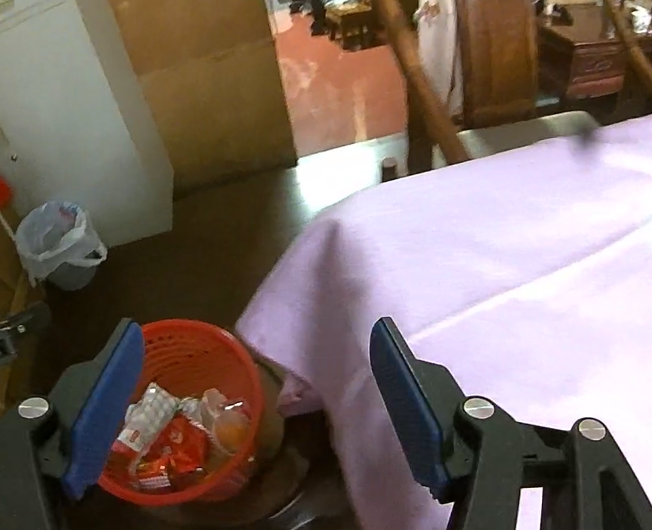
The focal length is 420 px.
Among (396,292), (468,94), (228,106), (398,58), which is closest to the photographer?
(396,292)

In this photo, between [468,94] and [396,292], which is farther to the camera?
[468,94]

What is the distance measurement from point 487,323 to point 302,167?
1.512m

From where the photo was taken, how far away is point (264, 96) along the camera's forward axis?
1.539 m

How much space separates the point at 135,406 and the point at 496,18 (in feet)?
2.866

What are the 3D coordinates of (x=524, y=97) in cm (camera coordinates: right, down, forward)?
(43.3, -33.3, 76.2)

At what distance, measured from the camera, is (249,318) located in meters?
0.284

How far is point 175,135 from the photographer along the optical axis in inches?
60.14

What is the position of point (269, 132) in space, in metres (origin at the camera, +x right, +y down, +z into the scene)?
(-0.225, -0.546, 1.661)

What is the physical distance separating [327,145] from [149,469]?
1.781 meters

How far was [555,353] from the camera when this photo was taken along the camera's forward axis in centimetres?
18.7

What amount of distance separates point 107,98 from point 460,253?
1136 mm

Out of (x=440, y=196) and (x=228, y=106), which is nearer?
(x=440, y=196)

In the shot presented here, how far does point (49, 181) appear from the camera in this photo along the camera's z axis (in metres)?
1.109

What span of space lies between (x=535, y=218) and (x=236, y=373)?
365 millimetres

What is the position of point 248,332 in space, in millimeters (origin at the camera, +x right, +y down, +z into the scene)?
(-52, 47, 283)

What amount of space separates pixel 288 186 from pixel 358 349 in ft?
4.624

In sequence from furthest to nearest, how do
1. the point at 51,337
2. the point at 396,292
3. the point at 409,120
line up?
the point at 51,337 > the point at 409,120 > the point at 396,292

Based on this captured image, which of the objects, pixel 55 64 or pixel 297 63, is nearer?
pixel 55 64

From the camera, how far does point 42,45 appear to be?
0.802m

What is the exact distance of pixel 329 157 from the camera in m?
1.676

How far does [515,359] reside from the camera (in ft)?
0.607

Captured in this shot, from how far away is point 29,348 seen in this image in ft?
3.407
